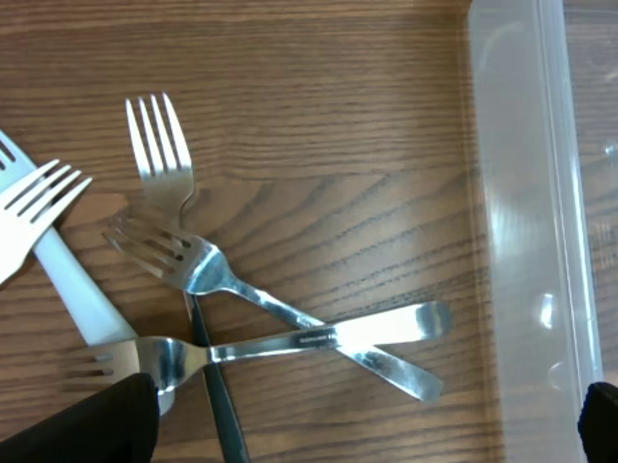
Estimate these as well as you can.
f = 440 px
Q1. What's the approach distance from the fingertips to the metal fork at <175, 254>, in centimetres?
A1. 11.4

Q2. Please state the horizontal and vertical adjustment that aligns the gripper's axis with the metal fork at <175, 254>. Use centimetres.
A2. left 9.4, down 2.5

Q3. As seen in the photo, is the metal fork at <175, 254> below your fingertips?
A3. no

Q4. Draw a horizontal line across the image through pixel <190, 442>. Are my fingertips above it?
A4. yes

